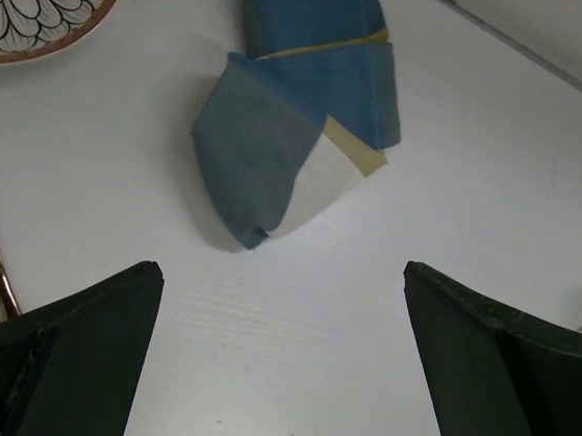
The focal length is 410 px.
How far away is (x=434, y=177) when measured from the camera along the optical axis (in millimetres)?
444

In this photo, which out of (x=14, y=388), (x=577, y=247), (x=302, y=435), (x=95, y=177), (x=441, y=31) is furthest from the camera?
(x=577, y=247)

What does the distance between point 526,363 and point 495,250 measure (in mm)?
451

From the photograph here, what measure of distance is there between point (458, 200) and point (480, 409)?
40.1 centimetres

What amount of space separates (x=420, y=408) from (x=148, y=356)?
28.2 cm

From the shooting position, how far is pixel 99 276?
310mm

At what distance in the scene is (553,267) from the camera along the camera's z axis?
0.517 metres

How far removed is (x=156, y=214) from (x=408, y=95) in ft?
0.952

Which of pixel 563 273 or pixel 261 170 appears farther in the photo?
pixel 563 273

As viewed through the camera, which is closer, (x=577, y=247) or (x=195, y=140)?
(x=195, y=140)

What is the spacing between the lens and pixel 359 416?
0.390 m

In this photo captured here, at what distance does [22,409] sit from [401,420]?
0.409 meters

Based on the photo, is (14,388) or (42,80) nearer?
(14,388)

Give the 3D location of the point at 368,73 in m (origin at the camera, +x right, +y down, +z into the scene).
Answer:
(0.071, -0.132, 0.374)

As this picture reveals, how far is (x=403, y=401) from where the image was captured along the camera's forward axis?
411mm

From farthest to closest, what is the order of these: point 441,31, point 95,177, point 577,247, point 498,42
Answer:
1. point 577,247
2. point 498,42
3. point 441,31
4. point 95,177

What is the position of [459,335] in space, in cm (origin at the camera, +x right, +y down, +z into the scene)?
(4.2, 2.9, 10.0)

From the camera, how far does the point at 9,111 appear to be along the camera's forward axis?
29.5 cm

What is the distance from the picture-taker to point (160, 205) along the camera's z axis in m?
0.330

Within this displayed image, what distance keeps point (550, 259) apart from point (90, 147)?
0.539m

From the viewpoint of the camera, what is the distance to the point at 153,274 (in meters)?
0.144

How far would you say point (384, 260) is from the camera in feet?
1.334

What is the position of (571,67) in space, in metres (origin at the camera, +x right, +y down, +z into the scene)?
(0.390, -0.210, 0.559)
